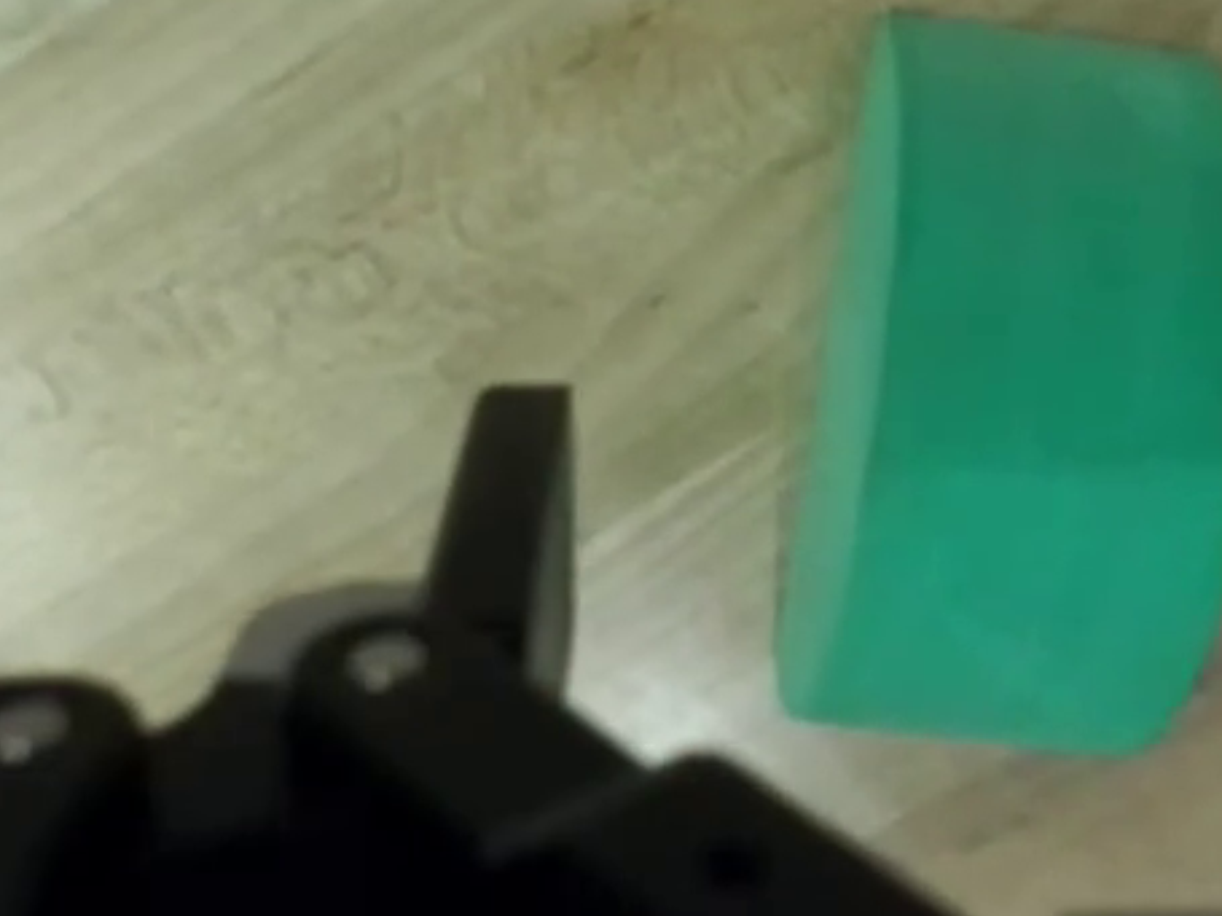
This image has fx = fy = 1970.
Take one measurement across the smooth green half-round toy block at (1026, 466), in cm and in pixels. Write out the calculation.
Physical size ~ 7.4 cm
Endpoints: (983, 742), (1093, 39)
Size in pixels = sqrt((1093 - 983)**2 + (742 - 39)**2) = 712 px
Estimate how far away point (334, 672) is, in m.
0.111
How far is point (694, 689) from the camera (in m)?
0.252
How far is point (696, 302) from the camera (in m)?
0.243
